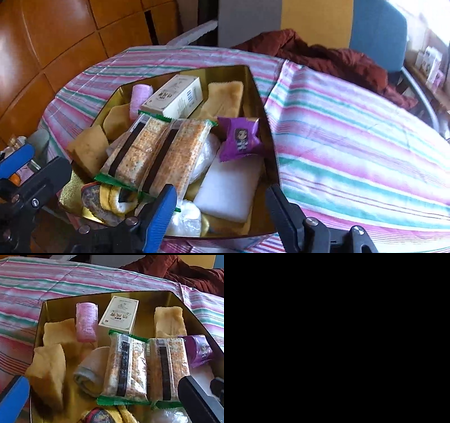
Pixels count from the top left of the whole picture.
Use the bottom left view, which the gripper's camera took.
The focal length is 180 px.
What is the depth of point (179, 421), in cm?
16.5
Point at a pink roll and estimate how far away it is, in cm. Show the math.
Position in the image: (86, 319)
Edges: (86, 342), (87, 302)
Span in pixels = sqrt((87 - 86)^2 + (342 - 302)^2) = 40 px
Real span: about 6.6 cm
Depth = focal length * real span / span in pixels = 180 * 6.6 / 40 = 29.7 cm
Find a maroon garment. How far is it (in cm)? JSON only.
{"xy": [200, 274], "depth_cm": 59.4}
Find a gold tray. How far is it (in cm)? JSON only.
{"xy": [75, 398], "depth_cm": 23.2}
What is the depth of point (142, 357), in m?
0.22
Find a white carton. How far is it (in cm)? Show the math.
Position in the image: (118, 316)
Edges: (105, 310), (135, 318)
Span in pixels = sqrt((135 - 105)^2 + (318 - 310)^2) = 31 px
Real span: about 5.2 cm
Depth = focal length * real span / span in pixels = 180 * 5.2 / 31 = 30.2 cm
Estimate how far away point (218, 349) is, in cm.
23.9
